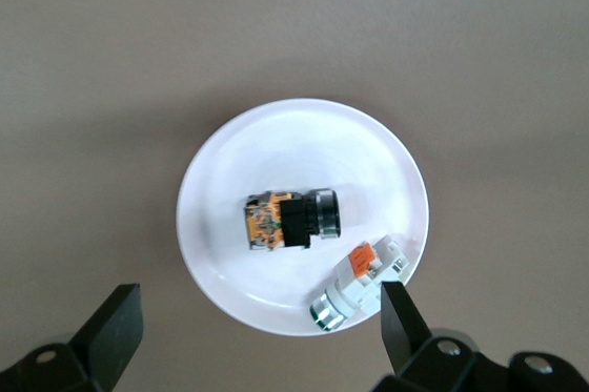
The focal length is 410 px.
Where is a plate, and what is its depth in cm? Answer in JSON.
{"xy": [265, 151], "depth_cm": 30.5}
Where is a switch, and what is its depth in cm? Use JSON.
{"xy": [290, 219], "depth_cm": 28.8}
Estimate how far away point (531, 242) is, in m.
0.32
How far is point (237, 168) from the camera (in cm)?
30.7
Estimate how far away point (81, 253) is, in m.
0.32
